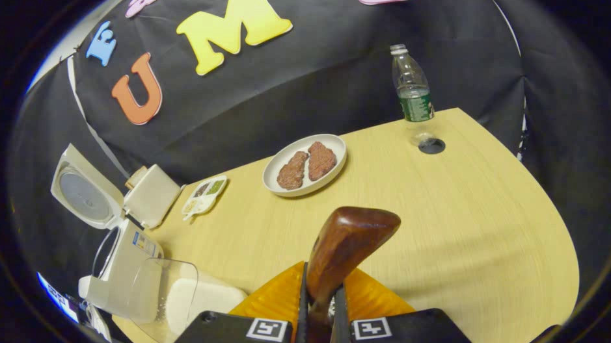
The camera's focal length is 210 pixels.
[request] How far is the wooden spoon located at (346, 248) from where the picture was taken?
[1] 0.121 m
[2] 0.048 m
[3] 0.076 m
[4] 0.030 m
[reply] [3] 0.076 m
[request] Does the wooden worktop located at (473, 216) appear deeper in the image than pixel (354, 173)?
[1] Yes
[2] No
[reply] [2] No
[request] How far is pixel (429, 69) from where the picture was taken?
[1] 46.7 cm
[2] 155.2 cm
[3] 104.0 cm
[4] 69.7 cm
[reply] [1] 46.7 cm
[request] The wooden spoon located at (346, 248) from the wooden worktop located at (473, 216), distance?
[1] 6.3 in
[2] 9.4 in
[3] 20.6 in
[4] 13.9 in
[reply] [2] 9.4 in
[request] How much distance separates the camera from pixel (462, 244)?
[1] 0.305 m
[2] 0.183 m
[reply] [2] 0.183 m
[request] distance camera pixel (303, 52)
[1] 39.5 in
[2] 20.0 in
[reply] [2] 20.0 in
